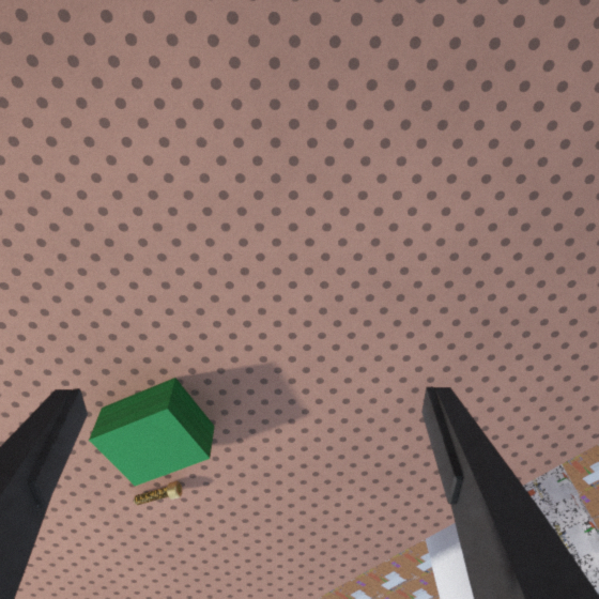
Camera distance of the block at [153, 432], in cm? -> approximately 25.6 centimeters
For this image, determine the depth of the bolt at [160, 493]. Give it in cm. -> approximately 30.5 centimeters
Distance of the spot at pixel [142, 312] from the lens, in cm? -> approximately 24.6 centimeters
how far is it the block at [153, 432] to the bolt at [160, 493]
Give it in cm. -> approximately 6.8 centimeters
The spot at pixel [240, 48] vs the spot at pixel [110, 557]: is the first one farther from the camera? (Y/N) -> N
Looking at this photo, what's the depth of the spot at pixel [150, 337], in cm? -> approximately 25.3 centimeters
